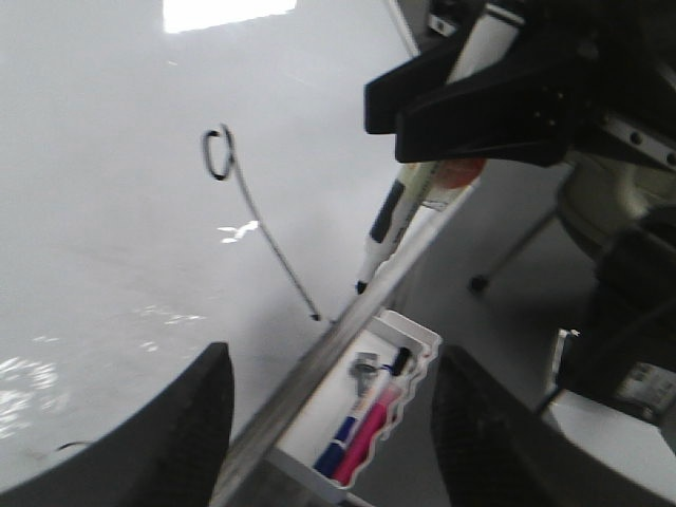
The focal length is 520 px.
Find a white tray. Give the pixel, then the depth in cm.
column 417, row 343, 57.8 cm
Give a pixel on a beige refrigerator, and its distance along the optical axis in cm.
not found
